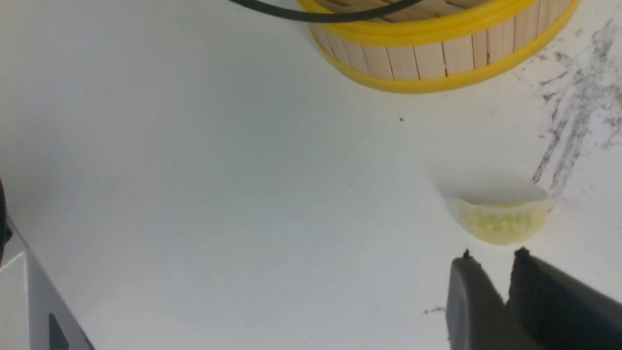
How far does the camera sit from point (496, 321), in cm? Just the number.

8.5

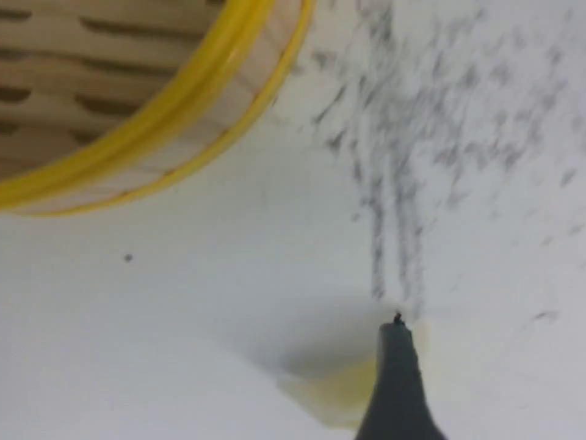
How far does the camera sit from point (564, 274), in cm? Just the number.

20.2

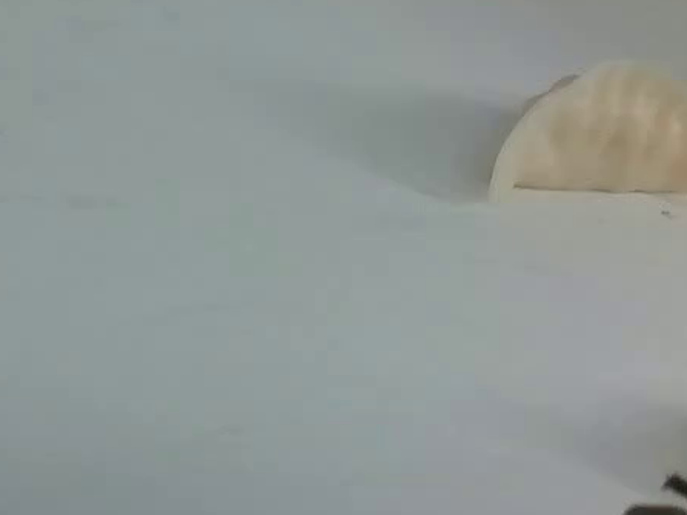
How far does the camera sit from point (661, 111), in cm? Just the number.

31.7

